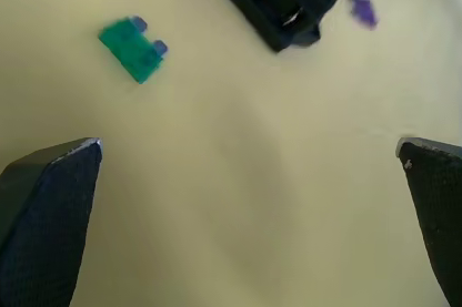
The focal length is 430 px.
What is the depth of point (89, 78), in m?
0.120
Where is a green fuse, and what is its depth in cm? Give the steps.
Position in the image: (139, 55)
Endpoints: (114, 23), (156, 68)
Apparent size = √((156 − 114)² + (68 − 23)²) = 62 px
True size ≈ 1.8 cm
Distance from the camera = focal length × true size / apparent size = 430 × 1.8 / 62 = 12.5 cm
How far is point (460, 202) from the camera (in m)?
0.076
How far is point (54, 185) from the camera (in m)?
0.073
